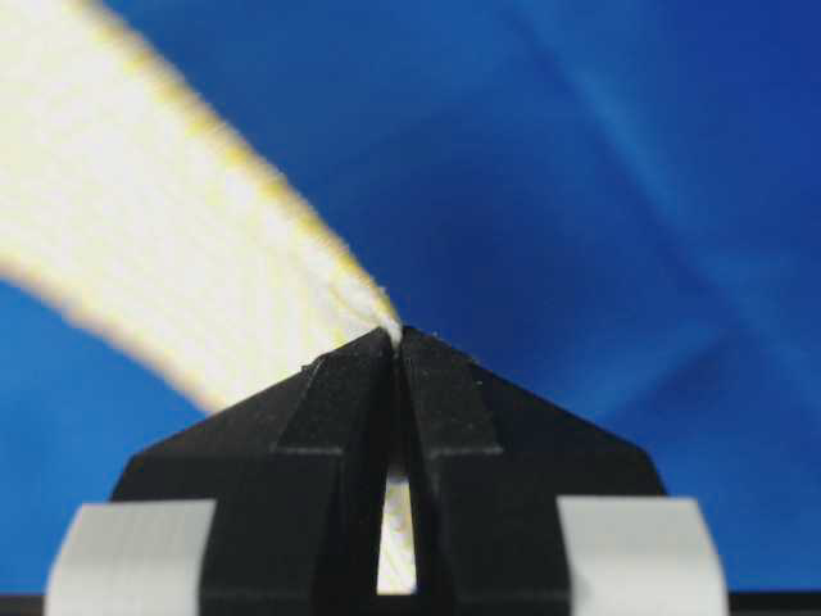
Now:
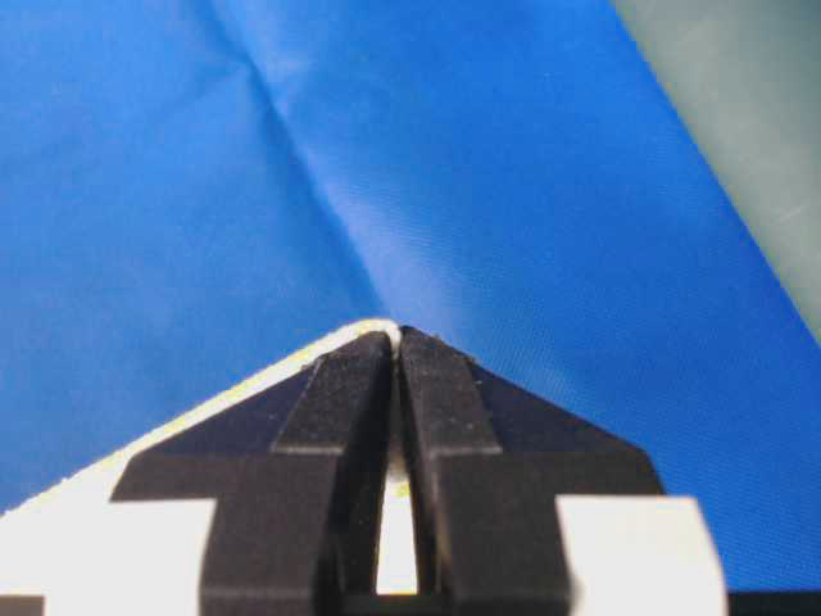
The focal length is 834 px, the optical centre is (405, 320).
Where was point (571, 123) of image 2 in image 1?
out of view
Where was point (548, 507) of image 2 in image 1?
on the gripper
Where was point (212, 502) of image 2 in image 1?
on the gripper
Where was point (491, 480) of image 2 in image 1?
on the gripper
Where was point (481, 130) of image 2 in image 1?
out of view
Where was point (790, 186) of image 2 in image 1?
out of view
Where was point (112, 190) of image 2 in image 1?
out of view
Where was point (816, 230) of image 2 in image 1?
out of view
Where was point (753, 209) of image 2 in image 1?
out of view
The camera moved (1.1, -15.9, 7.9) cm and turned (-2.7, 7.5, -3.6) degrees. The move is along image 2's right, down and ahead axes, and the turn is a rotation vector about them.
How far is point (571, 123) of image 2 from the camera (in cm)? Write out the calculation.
In image 1: out of view, so can't triangulate
Depth ≈ 29.3 cm
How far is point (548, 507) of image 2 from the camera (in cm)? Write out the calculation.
In image 1: it moves with the camera, so can't triangulate
Depth ≈ 7.6 cm
